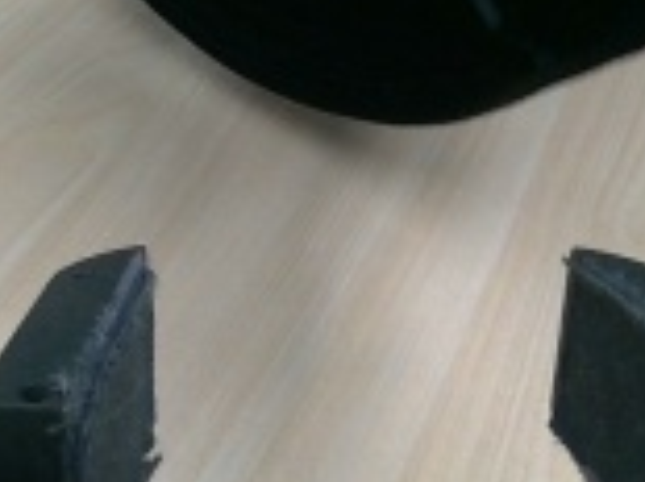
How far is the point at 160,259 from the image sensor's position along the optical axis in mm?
248

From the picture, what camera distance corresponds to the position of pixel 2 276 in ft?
0.80

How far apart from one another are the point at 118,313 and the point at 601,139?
230 mm

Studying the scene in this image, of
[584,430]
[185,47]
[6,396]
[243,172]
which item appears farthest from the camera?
[185,47]

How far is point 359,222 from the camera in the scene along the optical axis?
0.26m

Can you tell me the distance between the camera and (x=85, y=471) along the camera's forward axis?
0.243 feet

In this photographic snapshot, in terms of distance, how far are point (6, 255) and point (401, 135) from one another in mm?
125

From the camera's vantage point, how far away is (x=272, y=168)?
27.5 cm

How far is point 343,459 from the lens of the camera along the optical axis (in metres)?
0.21

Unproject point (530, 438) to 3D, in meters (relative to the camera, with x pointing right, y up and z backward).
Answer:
(0.049, -0.047, -0.214)

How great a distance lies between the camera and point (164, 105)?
0.29m

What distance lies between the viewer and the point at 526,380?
8.87 inches

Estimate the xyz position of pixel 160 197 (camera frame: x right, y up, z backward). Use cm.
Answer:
(-4.8, 1.3, -26.5)

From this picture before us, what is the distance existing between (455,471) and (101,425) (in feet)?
0.47

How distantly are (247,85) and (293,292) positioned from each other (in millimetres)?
91

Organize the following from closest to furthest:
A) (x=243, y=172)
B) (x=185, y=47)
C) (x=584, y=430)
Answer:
(x=584, y=430)
(x=243, y=172)
(x=185, y=47)

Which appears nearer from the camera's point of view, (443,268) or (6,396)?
(6,396)

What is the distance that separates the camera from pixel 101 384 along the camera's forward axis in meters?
0.08

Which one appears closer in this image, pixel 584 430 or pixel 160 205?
pixel 584 430

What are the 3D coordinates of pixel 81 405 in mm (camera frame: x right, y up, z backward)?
(-20, -14, -74)

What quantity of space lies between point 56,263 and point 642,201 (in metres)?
0.17
